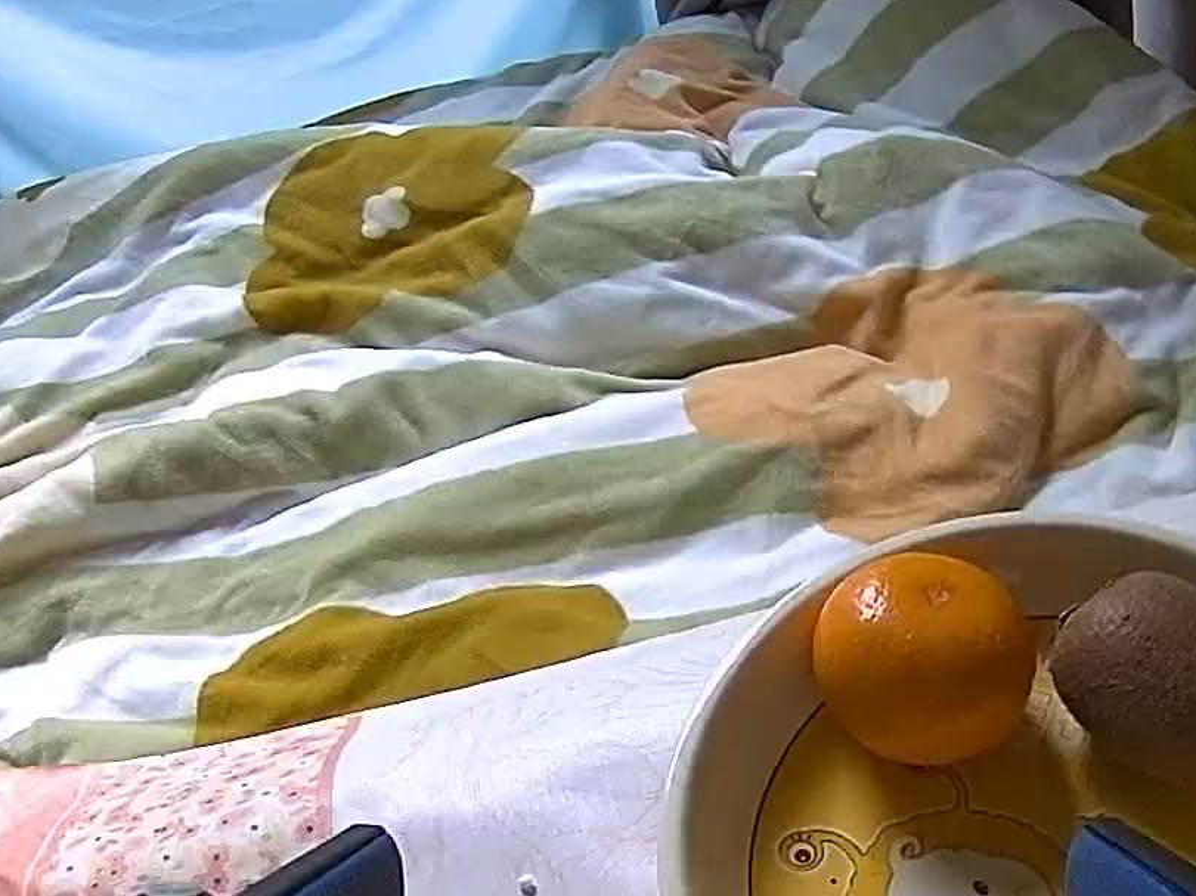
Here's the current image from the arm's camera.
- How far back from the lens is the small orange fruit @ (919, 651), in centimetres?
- It's roughly 27.2cm from the lens.
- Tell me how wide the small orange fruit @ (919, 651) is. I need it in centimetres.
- Close to 5.9cm.
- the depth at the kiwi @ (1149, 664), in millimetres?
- 266mm.
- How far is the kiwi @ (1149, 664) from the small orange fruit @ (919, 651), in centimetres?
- Roughly 6.0cm.
